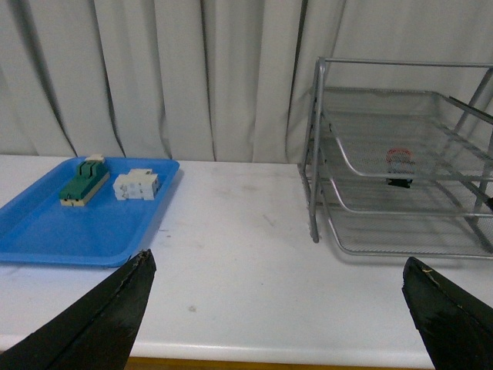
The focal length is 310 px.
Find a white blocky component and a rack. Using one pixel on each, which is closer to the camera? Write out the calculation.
White blocky component: at (139, 184), depth ≈ 59.4 cm
Rack: at (382, 167), depth ≈ 39.1 cm
Comparison: 39.1 < 59.4
Answer: rack
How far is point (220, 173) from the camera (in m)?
0.713
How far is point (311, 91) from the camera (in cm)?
63.8
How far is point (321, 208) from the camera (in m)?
0.590
